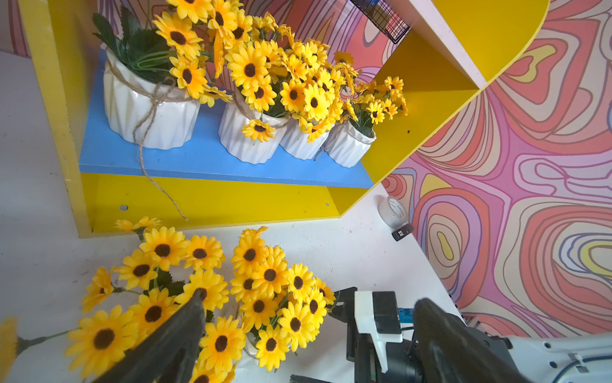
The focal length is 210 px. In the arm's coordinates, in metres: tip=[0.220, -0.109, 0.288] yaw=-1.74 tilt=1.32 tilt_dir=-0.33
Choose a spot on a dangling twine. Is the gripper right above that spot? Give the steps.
Dangling twine: at (158, 99)
Spot straight below the gripper: (221, 360)
Gap right in the picture ~ -0.134 m
Gap up in the picture ~ 0.178 m
Picture right, in the arm's axes = (cos(yaw), sin(yaw)) = (cos(-1.74), sin(-1.74)) = (-0.168, -0.986)
Picture up, in the arm's axes = (-sin(yaw), cos(yaw)) = (0.986, -0.168)
Move = gap right * picture right + gap up * picture up = -0.134 * (-0.168, -0.986) + 0.178 * (0.986, -0.168) = (0.198, 0.102) m
Target = tip + move = (0.220, -0.109) + (0.198, 0.102) = (0.418, -0.007) m
Length of the move = sqrt(0.198**2 + 0.102**2) = 0.223 m
Lined up (within 0.02 m)? 0.223 >= 0.02, so no
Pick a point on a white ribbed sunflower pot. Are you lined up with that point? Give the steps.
White ribbed sunflower pot: at (347, 144)
Spot straight below the gripper: (221, 360)
Gap right in the picture ~ 0.145 m
Gap up in the picture ~ 0.341 m
Picture right, in the arm's axes = (cos(yaw), sin(yaw)) = (cos(-1.74), sin(-1.74)) = (-0.168, -0.986)
Picture up, in the arm's axes = (-sin(yaw), cos(yaw)) = (0.986, -0.168)
Move = gap right * picture right + gap up * picture up = 0.145 * (-0.168, -0.986) + 0.341 * (0.986, -0.168) = (0.312, -0.200) m
Target = tip + move = (0.220, -0.109) + (0.312, -0.200) = (0.532, -0.309) m
Length of the move = sqrt(0.312**2 + (-0.200)**2) = 0.371 m
Lined up (within 0.02 m)? 0.371 >= 0.02, so no
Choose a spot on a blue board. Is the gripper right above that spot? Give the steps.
Blue board: at (200, 160)
Spot straight below the gripper: (221, 360)
Gap right in the picture ~ -0.083 m
Gap up in the picture ~ 0.193 m
Picture right, in the arm's axes = (cos(yaw), sin(yaw)) = (cos(-1.74), sin(-1.74)) = (-0.168, -0.986)
Picture up, in the arm's axes = (-sin(yaw), cos(yaw)) = (0.986, -0.168)
Move = gap right * picture right + gap up * picture up = -0.083 * (-0.168, -0.986) + 0.193 * (0.986, -0.168) = (0.204, 0.049) m
Target = tip + move = (0.220, -0.109) + (0.204, 0.049) = (0.424, -0.060) m
Length of the move = sqrt(0.204**2 + 0.049**2) = 0.210 m
Lined up (within 0.02 m)? 0.210 >= 0.02, so no
